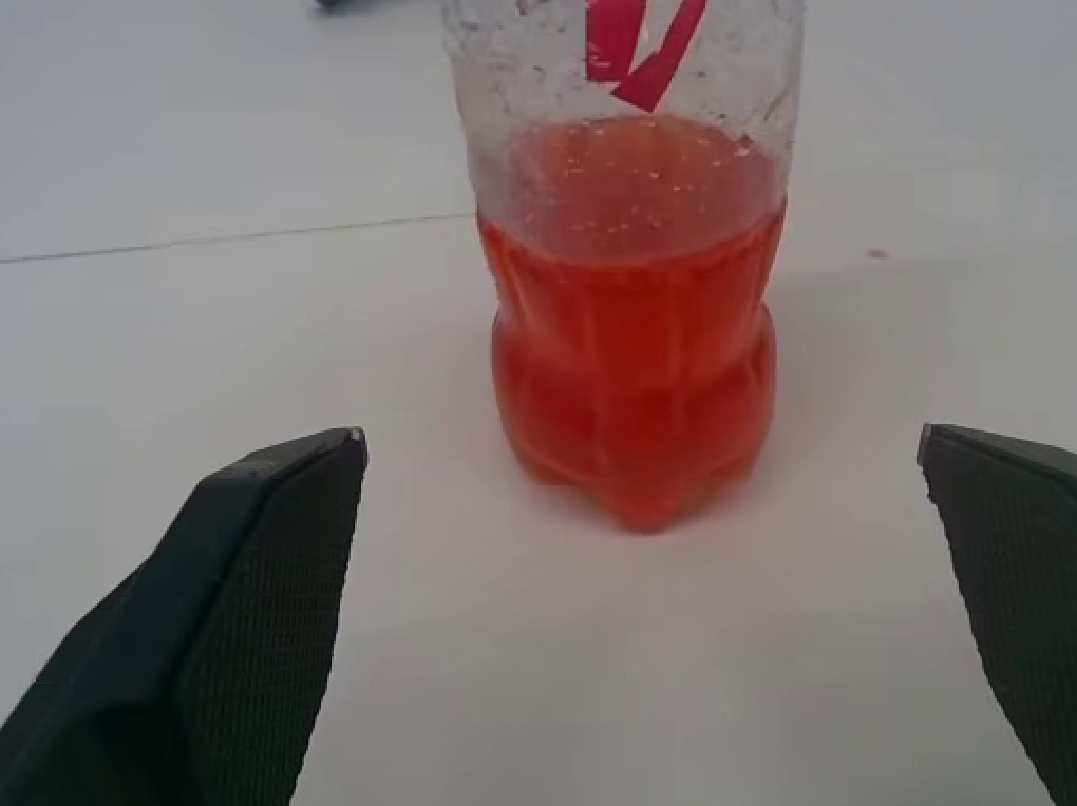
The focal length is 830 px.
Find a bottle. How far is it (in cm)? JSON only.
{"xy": [621, 49], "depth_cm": 12.4}
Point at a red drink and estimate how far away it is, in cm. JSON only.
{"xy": [630, 241], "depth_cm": 14.3}
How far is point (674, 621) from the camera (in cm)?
16.5
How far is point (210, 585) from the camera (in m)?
0.063
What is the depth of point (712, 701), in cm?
14.7
